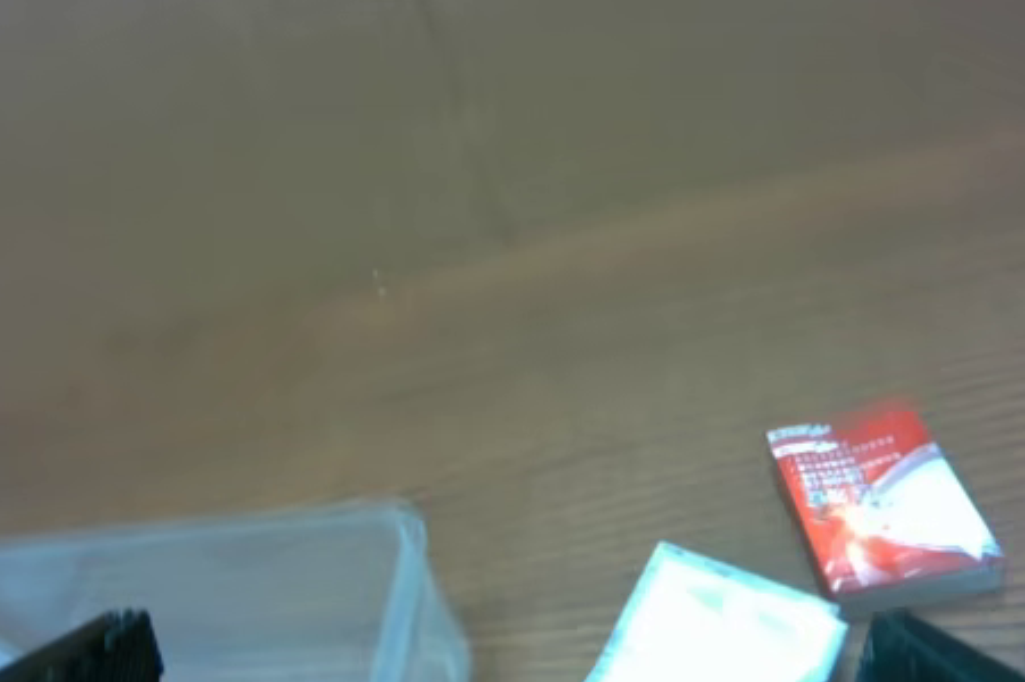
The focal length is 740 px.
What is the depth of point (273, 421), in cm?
56.8
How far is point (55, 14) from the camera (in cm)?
53.5
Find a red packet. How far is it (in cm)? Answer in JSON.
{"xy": [901, 539], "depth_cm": 31.3}
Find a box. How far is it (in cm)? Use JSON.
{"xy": [314, 653], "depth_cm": 40.3}
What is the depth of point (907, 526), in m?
0.315
